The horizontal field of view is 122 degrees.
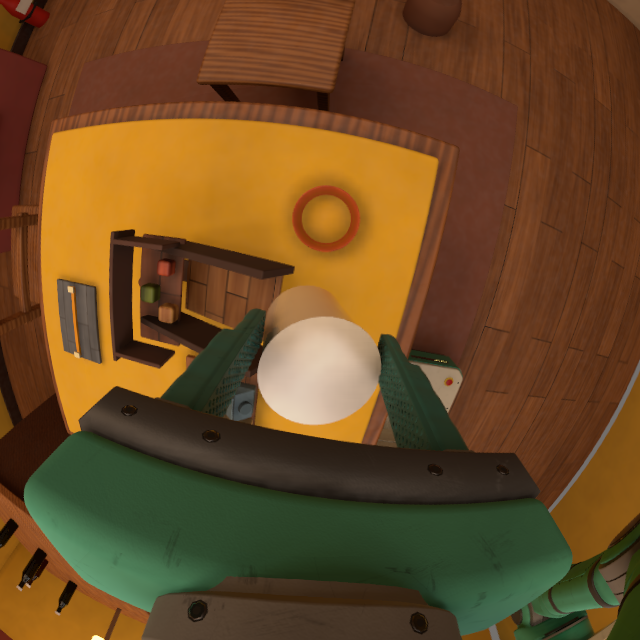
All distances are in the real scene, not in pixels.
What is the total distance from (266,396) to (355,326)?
6.9 cm

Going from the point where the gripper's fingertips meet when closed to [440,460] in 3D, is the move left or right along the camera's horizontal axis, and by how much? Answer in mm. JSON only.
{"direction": "right", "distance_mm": 33}

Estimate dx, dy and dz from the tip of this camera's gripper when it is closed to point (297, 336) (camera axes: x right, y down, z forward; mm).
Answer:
(-13, -3, -40)

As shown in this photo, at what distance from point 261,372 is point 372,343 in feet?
0.22

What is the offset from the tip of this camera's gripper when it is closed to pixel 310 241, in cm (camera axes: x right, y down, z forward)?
(-1.9, -16.3, 35.6)

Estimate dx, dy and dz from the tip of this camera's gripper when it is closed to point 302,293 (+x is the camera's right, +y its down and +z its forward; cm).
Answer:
(-1.4, -3.2, 1.5)

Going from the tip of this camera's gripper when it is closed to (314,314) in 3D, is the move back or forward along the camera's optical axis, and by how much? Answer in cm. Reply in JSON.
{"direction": "back", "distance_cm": 3.1}

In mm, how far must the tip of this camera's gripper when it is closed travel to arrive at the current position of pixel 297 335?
42

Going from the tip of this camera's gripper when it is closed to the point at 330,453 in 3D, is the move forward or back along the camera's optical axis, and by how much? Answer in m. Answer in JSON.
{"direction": "back", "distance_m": 0.137}

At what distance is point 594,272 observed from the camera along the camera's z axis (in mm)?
1289

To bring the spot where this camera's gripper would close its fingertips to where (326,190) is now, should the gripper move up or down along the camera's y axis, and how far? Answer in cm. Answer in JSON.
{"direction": "up", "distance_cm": 25.4}

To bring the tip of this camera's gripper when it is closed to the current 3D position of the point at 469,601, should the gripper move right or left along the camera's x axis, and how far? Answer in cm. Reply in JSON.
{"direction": "right", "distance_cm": 2.8}

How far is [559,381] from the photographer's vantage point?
1.52 m

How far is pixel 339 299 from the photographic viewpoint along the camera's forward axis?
61.3cm

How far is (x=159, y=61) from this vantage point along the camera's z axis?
99.4cm

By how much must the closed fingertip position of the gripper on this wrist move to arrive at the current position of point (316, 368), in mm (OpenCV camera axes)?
(-3, 16, -31)

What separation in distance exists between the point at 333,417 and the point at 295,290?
10.2 centimetres

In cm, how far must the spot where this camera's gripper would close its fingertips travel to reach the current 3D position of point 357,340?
4.0

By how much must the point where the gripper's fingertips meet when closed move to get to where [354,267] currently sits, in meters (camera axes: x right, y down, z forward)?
(0.068, -0.117, 0.384)

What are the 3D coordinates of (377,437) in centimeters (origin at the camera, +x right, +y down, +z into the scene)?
(15.3, 31.3, 75.1)
